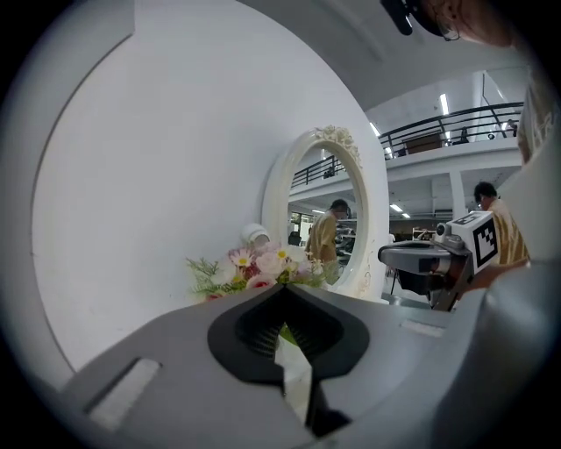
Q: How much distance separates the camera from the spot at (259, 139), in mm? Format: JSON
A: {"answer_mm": 317}
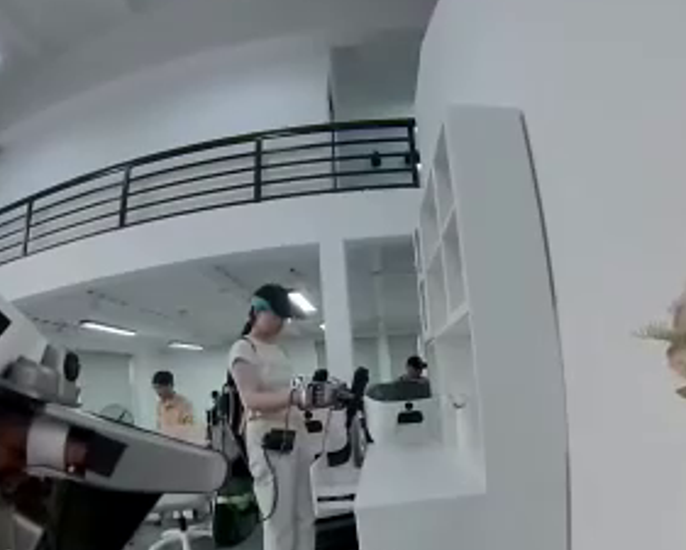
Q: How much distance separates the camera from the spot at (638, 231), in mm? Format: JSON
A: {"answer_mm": 559}
